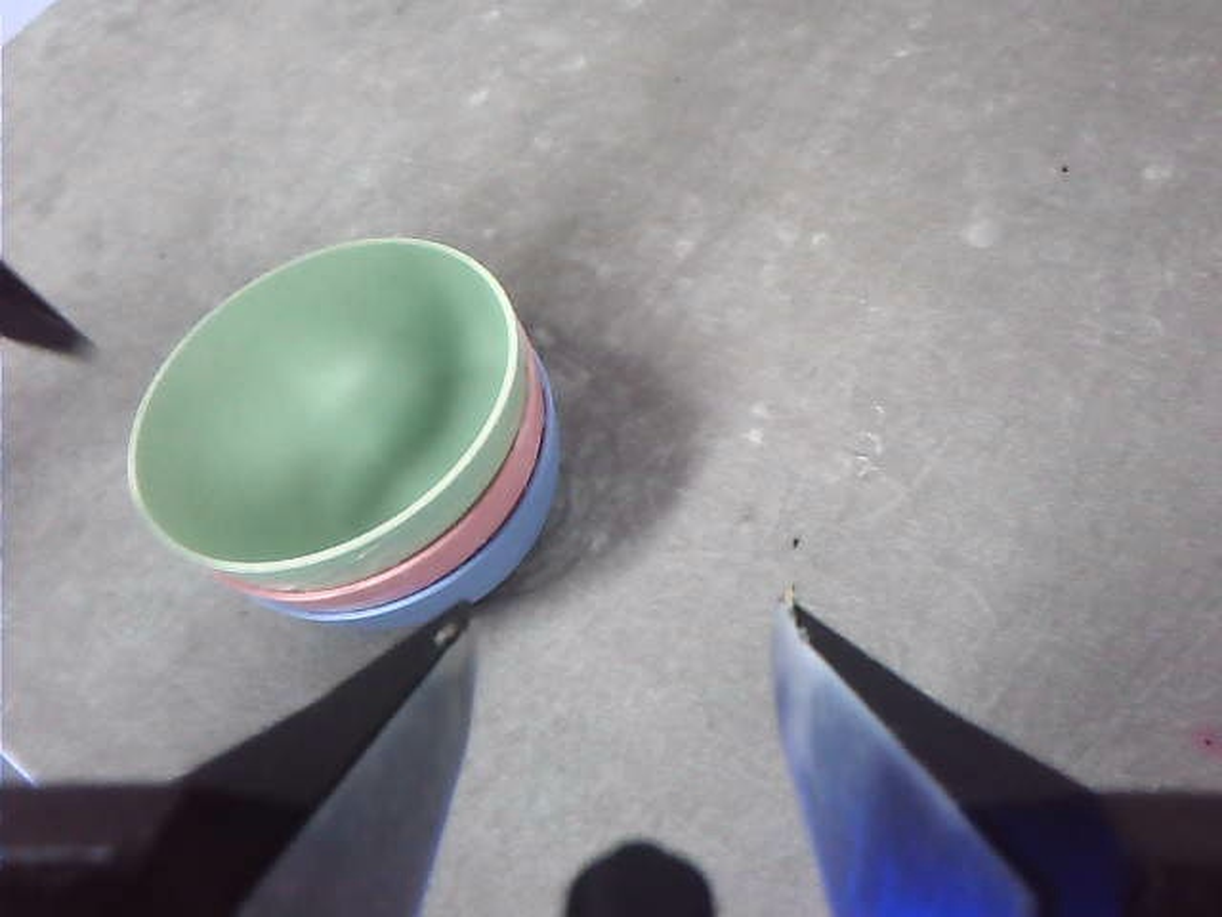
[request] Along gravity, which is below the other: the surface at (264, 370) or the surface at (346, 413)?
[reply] It's the surface at (346, 413).
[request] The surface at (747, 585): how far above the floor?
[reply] Its height is 0.0 inches.
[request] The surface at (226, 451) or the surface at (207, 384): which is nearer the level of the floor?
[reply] The surface at (226, 451) is lower.
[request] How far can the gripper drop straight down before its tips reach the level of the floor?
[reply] The drop is 9.0 inches.
